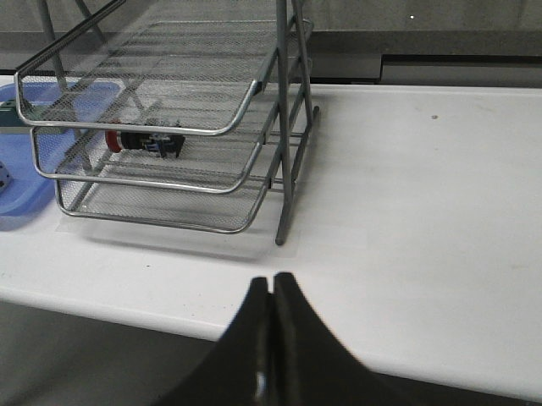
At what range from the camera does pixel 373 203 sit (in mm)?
510

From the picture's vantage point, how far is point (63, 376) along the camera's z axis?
120.5cm

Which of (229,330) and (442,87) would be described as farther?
(442,87)

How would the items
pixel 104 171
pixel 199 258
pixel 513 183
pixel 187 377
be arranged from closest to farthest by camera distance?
pixel 187 377 < pixel 199 258 < pixel 513 183 < pixel 104 171

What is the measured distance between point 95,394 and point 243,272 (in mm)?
956

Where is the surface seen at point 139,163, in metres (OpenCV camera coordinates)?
(-0.186, -0.043, 0.603)

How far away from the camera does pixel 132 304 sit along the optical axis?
442 mm

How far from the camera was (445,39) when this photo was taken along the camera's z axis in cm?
62.4

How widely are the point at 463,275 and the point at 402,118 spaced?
0.921 ft

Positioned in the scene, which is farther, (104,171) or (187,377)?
(104,171)

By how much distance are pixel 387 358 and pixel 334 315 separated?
0.06 m

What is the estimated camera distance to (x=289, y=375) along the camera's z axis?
71 millimetres

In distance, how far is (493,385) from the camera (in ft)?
1.14

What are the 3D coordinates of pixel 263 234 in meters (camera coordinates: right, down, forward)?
(-0.005, 0.049, 0.491)

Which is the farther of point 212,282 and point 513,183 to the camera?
point 513,183

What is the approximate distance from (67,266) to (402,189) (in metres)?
0.41

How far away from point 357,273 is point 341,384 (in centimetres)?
38.8

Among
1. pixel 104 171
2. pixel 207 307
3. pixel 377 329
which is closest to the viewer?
pixel 377 329

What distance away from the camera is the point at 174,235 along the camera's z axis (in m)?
0.51

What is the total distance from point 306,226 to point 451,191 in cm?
18.4

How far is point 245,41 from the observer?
0.53m

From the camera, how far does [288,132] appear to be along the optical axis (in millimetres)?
466

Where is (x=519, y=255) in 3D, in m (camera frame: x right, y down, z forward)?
(0.259, 0.064, 0.435)
